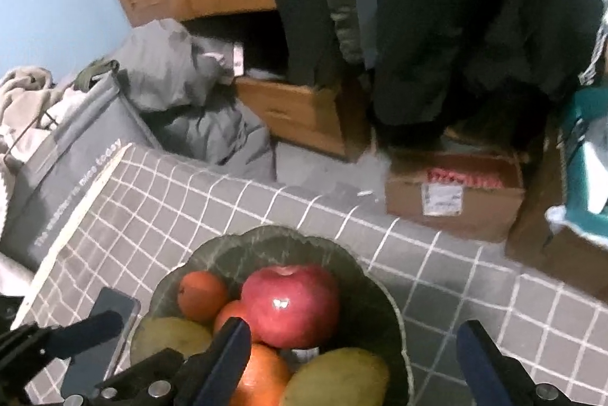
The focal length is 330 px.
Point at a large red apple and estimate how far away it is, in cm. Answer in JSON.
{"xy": [290, 302], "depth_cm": 21.6}
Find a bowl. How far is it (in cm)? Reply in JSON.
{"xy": [370, 317], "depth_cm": 22.8}
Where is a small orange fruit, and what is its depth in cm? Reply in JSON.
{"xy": [258, 393], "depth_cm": 19.9}
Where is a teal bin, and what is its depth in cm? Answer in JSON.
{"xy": [590, 104], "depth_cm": 37.2}
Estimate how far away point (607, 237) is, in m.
0.304
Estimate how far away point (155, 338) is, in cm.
21.4
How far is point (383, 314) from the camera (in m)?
0.218
